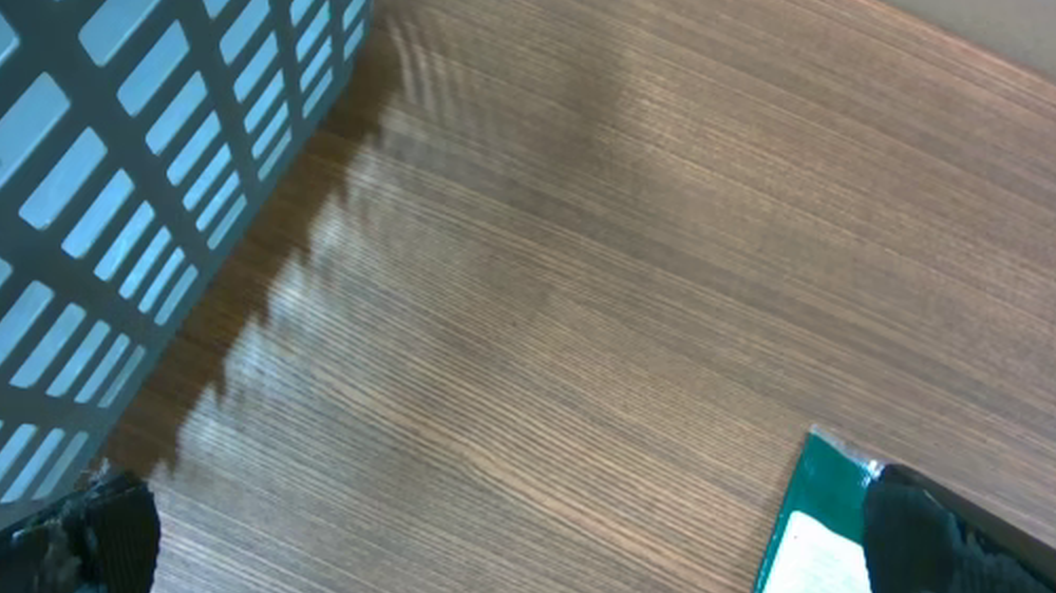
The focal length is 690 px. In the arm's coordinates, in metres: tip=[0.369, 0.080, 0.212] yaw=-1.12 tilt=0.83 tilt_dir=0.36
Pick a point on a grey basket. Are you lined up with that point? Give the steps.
Grey basket: pixel (102, 32)
Where the gripper would land if lowered vertically: (456, 524)
Offset right in the image ~ -0.093 m
Offset up in the image ~ 0.103 m
Image right, in the arm's axes = (cos(yaw), sin(yaw)) = (cos(-1.12), sin(-1.12)) = (0.436, -0.900)
Image up, in the arm's axes = (-sin(yaw), cos(yaw)) = (0.900, 0.436)
Move = offset right * image right + offset up * image up = -0.093 * (0.436, -0.900) + 0.103 * (0.900, 0.436) = (0.052, 0.129) m
New position = tip + move = (0.369, 0.080) + (0.052, 0.129) = (0.421, 0.209) m
Distance to move = sqrt(0.052**2 + 0.129**2) = 0.139 m
Lined up (within 0.02 m)? 0.139 >= 0.02, so no
